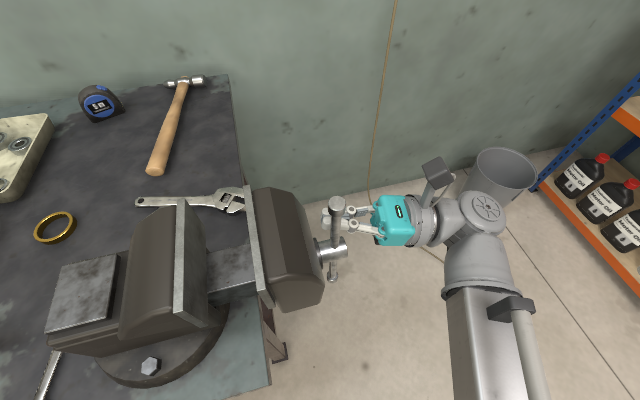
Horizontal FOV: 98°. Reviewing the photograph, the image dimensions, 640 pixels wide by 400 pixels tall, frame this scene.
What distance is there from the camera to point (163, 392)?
1.121 feet

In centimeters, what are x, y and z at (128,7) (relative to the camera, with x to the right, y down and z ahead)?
(-41.9, -42.2, 60.9)

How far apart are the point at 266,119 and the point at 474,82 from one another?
786mm

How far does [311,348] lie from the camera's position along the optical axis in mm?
1034

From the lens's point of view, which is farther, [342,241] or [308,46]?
[308,46]

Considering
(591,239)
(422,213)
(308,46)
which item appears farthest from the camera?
(591,239)

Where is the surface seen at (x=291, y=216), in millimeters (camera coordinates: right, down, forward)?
(-32, 19, 313)

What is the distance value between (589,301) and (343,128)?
1208 mm

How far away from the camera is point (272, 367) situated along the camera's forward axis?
3.283 ft

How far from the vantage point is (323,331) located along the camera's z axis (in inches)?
41.99

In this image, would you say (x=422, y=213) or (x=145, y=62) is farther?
(x=145, y=62)

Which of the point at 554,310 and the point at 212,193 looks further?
the point at 554,310

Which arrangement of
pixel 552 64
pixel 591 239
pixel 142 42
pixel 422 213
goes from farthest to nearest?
pixel 591 239 → pixel 552 64 → pixel 142 42 → pixel 422 213

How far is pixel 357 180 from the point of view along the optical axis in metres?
1.35

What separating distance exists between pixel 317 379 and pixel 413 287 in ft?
1.68

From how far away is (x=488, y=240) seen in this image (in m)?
0.33

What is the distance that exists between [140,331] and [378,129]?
3.358 ft

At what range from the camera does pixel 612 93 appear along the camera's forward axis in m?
1.32

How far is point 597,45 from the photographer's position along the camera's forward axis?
1055 mm

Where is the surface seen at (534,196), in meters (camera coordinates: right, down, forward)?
(1.092, -0.018, 1.417)

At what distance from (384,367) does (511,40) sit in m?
1.21

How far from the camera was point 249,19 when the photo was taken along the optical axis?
687 millimetres

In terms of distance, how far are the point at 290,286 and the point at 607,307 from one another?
1.48m
